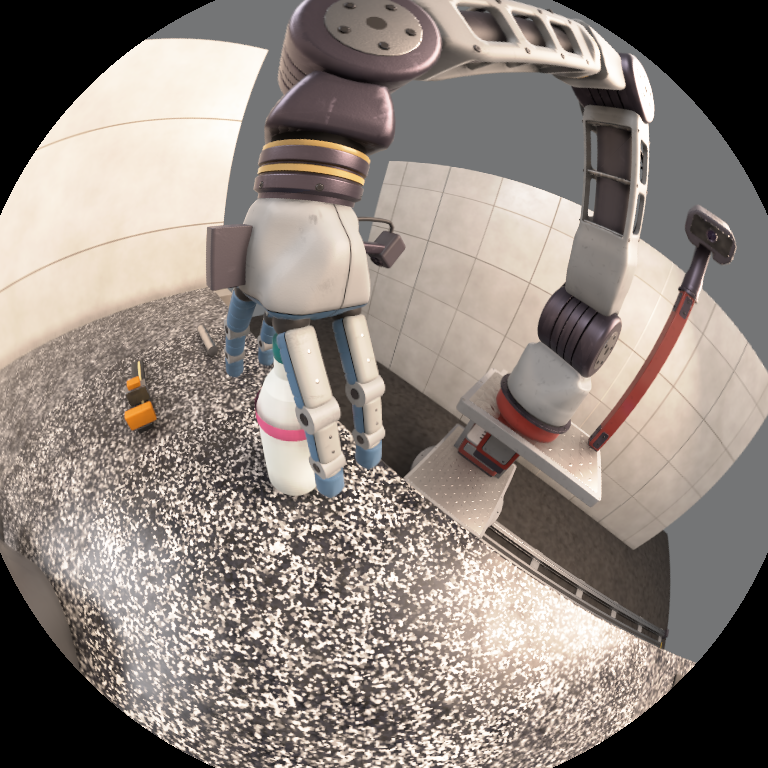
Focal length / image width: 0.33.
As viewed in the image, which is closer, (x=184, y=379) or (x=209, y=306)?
(x=184, y=379)

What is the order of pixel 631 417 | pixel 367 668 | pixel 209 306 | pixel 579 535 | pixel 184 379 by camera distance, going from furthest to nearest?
1. pixel 579 535
2. pixel 631 417
3. pixel 209 306
4. pixel 184 379
5. pixel 367 668

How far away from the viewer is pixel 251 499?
0.727 feet

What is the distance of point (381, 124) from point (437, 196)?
165.6 cm

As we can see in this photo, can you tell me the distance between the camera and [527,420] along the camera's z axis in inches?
15.34

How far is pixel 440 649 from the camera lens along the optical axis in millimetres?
136

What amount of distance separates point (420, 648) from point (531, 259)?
153.1 cm

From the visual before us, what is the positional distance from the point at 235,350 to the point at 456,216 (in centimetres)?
157.2

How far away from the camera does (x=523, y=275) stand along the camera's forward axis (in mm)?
1160

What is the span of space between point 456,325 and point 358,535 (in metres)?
1.508

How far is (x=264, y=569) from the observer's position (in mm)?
170

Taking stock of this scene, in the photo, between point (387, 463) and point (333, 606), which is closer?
point (333, 606)

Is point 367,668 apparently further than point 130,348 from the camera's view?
No

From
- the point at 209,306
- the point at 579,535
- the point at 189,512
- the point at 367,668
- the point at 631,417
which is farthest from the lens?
the point at 579,535

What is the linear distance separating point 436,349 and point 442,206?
97.4 cm

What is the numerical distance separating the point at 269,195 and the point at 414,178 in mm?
1808

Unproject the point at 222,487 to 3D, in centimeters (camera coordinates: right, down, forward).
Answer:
(-17.5, 11.2, 21.9)

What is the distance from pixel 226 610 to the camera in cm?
12.4

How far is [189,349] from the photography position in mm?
377

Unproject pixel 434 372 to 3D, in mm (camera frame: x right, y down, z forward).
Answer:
(361, -82, 1784)

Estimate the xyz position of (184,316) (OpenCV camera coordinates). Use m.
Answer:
(-0.480, -0.162, 0.460)

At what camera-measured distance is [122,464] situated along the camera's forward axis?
17.8 cm

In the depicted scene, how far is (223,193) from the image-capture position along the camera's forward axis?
19.80 inches
